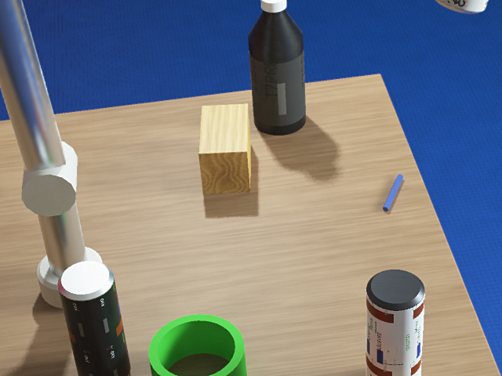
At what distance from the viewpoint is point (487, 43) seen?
2746mm

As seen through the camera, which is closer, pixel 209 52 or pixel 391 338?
pixel 391 338

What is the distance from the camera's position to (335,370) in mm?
1158

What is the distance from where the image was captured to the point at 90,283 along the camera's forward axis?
3.549 feet

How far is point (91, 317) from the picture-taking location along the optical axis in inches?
42.76

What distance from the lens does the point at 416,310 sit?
1047 mm

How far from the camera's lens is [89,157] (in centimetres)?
145.6

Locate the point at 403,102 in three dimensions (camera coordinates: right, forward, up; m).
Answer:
(0.340, 2.581, 0.191)

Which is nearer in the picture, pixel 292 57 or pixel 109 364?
pixel 109 364

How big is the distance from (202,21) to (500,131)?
0.83 metres

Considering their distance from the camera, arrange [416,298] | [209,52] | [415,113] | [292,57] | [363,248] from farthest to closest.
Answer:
1. [209,52]
2. [415,113]
3. [292,57]
4. [363,248]
5. [416,298]

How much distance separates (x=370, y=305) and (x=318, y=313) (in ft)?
0.56

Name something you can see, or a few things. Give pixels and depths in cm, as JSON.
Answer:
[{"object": "block", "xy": [224, 149], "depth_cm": 135.1}, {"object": "can", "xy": [94, 319], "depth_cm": 108.9}]

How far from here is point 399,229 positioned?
4.316ft

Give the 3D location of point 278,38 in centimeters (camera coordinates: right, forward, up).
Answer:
(3.2, 138.5, 17.9)

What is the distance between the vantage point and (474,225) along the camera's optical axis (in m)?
2.25

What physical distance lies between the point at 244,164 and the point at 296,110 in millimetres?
136

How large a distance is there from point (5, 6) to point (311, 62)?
174.5cm
